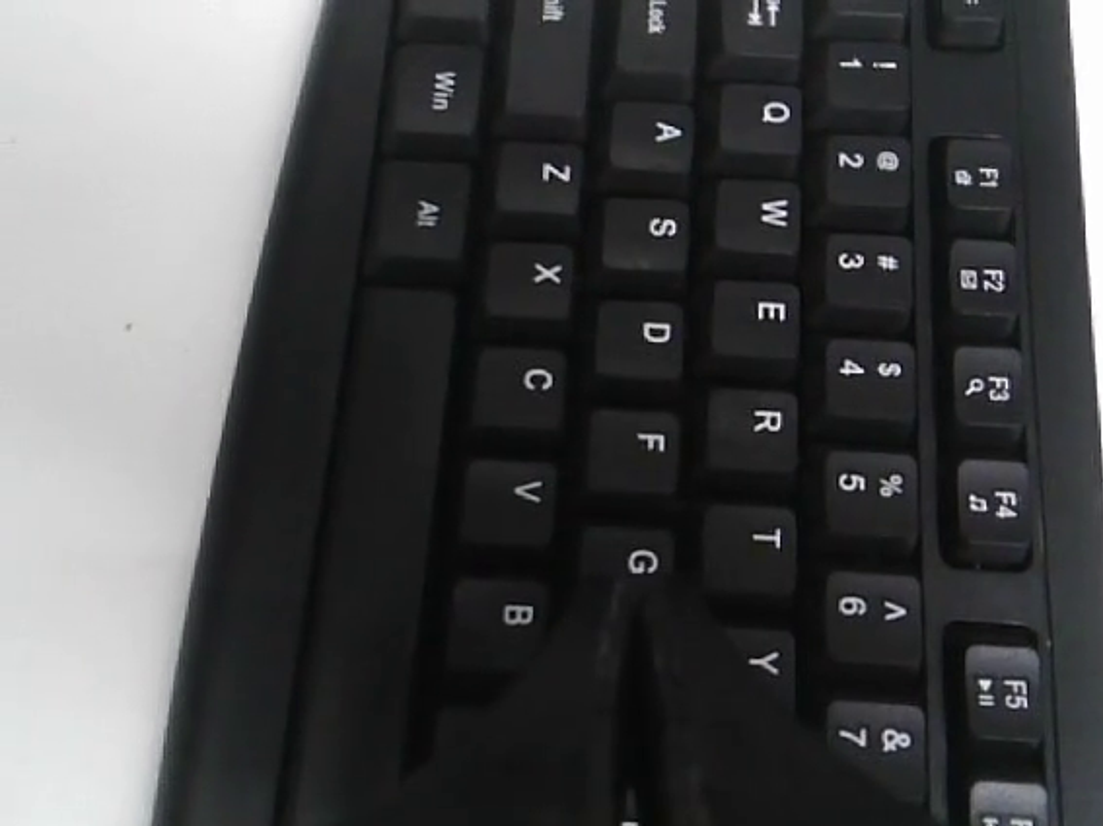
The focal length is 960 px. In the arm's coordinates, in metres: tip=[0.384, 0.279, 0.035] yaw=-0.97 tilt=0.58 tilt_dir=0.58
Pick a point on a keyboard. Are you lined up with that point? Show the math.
Keyboard: pixel (703, 292)
Going straight down, the gripper lands at: (625, 689)
Offset right in the picture ~ 0.012 m
Offset up in the picture ~ 0.065 m
Picture right, in the arm's axes = (cos(yaw), sin(yaw)) = (cos(-0.97), sin(-0.97)) = (0.565, -0.825)
Picture up, in the arm's axes = (-sin(yaw), cos(yaw)) = (0.825, 0.565)
Move = offset right * picture right + offset up * picture up = 0.012 * (0.565, -0.825) + 0.065 * (0.825, 0.565) = (0.060, 0.027) m
Goal = tip + move = (0.384, 0.279) + (0.060, 0.027) = (0.444, 0.306) m
Length of the move = sqrt(0.060**2 + 0.027**2) = 0.066 m
Lined up (within 0.02 m)? 0.066 >= 0.02, so no
